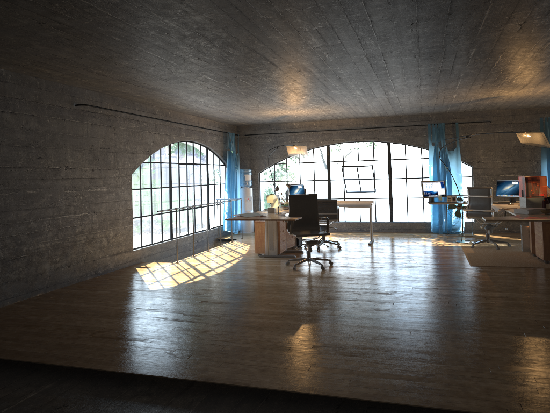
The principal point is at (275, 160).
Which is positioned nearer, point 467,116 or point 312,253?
point 312,253

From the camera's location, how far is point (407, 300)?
478cm

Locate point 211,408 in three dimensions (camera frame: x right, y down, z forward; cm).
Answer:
(-38, 148, 283)

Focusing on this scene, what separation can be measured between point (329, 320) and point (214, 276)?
2406 mm

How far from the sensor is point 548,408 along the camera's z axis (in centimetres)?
256

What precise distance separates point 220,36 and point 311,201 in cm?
347

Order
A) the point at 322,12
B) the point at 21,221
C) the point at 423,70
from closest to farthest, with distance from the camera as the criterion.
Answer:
1. the point at 322,12
2. the point at 21,221
3. the point at 423,70

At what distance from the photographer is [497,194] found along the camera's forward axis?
8150 millimetres

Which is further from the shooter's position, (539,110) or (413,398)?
(539,110)

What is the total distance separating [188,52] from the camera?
461 centimetres

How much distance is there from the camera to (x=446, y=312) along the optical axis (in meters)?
4.36

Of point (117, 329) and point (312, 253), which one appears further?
point (312, 253)

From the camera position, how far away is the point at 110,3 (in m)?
3.28

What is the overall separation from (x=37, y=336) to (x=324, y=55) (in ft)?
12.1

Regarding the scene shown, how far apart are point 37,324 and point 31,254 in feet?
4.17

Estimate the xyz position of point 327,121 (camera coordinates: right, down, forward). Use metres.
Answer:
(1.19, -0.88, 10.77)

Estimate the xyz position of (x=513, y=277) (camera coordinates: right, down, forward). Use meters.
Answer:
(2.85, 1.40, 5.67)

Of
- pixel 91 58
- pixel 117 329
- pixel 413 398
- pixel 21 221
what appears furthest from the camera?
pixel 21 221

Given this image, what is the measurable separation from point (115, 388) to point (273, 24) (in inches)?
114

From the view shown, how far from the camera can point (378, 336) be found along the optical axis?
3751 mm

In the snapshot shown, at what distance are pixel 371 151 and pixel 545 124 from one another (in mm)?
13899

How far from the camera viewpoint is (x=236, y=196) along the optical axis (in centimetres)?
1059

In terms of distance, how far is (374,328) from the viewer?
395cm
